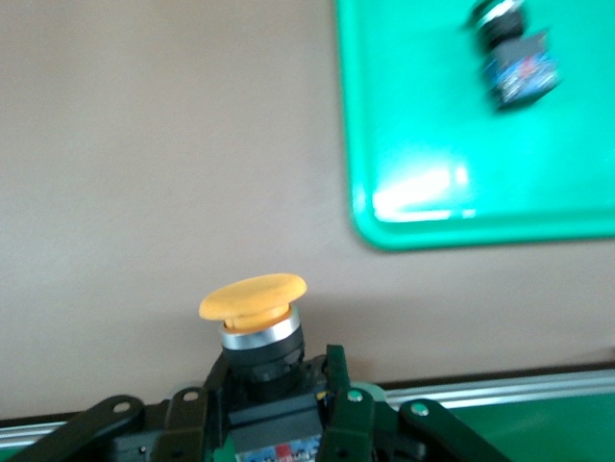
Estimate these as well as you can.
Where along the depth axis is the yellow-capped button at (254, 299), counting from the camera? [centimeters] I'd say 13 centimeters.
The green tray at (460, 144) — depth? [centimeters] Approximately 28 centimeters.
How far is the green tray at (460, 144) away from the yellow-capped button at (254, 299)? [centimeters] It's about 22 centimeters.
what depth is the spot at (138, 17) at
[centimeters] The depth is 31 centimeters.
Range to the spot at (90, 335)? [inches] Looks like 12 inches.
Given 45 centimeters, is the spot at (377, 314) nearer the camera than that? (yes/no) yes
